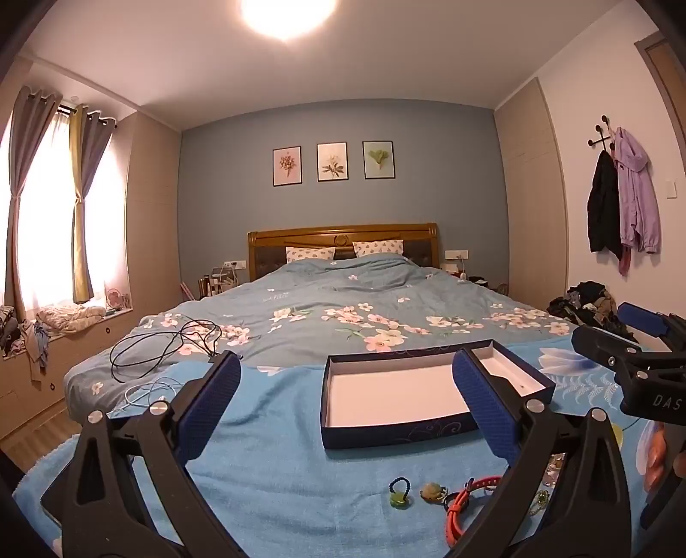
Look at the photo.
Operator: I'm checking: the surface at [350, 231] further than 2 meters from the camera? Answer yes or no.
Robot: yes
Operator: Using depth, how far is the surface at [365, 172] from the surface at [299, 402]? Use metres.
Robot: 2.377 meters
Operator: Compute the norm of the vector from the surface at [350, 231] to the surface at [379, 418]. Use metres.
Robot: 2.182 meters
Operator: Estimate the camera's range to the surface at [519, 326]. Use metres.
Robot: 0.750 meters
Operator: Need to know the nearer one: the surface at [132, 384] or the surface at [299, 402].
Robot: the surface at [299, 402]
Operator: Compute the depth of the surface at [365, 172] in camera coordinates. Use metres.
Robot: 2.384 meters
